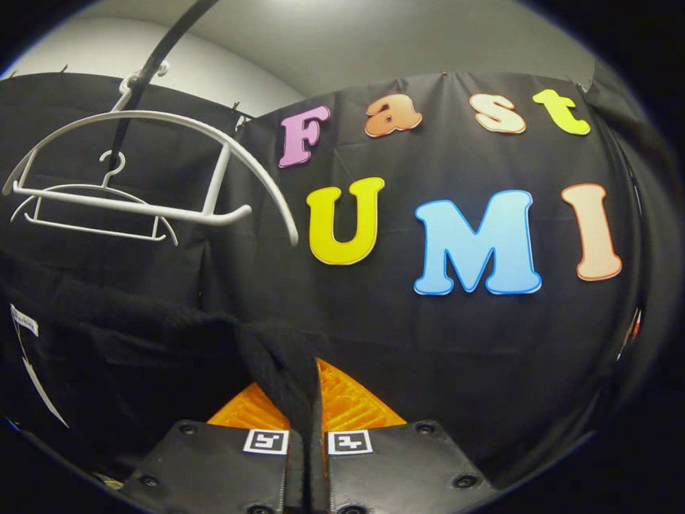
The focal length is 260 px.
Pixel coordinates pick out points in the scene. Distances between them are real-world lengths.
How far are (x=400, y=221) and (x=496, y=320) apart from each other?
424 millimetres

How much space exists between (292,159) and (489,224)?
80.3 centimetres

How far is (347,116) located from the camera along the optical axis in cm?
87.9

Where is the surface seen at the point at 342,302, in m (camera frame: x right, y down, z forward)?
(0.002, 0.160, 0.768)

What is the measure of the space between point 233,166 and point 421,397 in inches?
51.21

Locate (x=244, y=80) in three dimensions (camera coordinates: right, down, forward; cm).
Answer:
(-86.5, -195.5, 173.4)

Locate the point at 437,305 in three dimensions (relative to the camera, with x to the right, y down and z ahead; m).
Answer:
(0.261, 0.146, 0.639)

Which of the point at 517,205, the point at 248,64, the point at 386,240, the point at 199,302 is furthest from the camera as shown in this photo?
the point at 248,64

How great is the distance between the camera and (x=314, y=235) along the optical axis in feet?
2.831

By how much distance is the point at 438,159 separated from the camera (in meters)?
0.702

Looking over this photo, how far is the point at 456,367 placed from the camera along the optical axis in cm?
56.3

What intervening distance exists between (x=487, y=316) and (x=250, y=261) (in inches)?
33.43

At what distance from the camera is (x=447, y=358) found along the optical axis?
23.14 inches

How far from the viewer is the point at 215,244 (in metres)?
1.022

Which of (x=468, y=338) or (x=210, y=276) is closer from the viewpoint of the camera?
(x=468, y=338)

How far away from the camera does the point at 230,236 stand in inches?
39.60

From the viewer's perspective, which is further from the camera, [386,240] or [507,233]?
[386,240]

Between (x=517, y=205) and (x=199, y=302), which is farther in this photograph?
(x=199, y=302)

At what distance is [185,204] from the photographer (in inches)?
41.00

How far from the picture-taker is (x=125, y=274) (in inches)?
34.52

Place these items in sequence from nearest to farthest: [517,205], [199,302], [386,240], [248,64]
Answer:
[517,205] → [386,240] → [199,302] → [248,64]

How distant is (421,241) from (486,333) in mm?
343

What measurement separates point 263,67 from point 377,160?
7.320ft
